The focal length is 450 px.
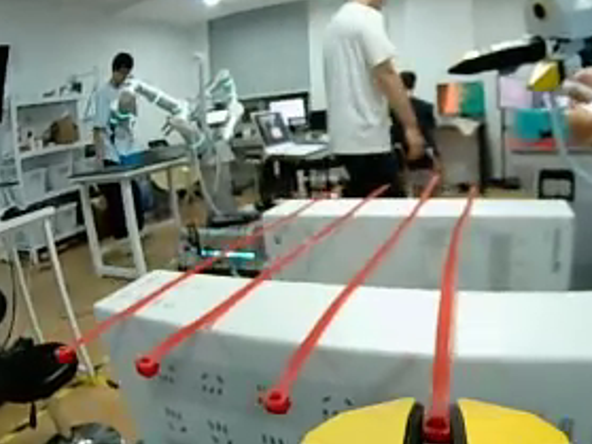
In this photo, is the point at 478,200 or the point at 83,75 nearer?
the point at 478,200

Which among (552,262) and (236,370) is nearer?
(236,370)

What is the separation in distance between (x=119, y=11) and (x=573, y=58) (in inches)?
219.33

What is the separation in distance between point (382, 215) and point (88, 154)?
5129mm

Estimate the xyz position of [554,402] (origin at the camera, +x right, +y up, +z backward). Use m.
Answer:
(0.091, -0.069, -0.137)

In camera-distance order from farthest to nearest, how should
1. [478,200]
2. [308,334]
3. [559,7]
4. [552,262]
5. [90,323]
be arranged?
[90,323], [559,7], [478,200], [552,262], [308,334]

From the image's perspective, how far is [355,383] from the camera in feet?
0.563

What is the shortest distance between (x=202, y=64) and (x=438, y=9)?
3017mm

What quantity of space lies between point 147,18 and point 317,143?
3.834 m

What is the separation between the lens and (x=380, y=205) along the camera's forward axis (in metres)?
0.411

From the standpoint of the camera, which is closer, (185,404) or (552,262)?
(185,404)

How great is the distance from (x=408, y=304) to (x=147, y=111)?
19.004 ft

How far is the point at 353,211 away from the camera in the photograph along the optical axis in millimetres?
396

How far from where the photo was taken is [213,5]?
522.5 centimetres

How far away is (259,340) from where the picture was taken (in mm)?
188

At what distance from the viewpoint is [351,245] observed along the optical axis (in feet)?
1.297

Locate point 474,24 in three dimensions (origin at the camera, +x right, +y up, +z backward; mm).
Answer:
(1906, 2275, -4472)

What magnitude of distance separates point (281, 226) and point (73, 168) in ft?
15.498

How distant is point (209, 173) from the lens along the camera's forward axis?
10.099 ft

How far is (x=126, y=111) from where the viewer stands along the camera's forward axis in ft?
8.996

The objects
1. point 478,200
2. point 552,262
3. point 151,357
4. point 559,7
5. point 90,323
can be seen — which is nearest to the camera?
point 151,357

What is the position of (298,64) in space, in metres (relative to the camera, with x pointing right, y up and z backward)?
(-0.051, 2.027, -5.671)

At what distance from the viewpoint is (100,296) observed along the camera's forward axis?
287.5 centimetres
